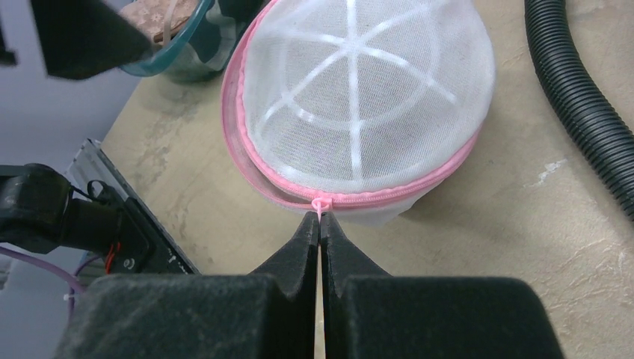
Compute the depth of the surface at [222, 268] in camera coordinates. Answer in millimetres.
Approximately 337 mm.

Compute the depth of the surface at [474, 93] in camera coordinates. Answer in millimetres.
Approximately 169 mm.

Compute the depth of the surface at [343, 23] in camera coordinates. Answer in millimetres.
Approximately 175 mm.

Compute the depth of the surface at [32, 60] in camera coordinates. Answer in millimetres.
Approximately 532 mm.

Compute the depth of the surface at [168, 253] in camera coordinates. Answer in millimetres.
Approximately 386 mm.

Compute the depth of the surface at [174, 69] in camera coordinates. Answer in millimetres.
Approximately 459 mm.

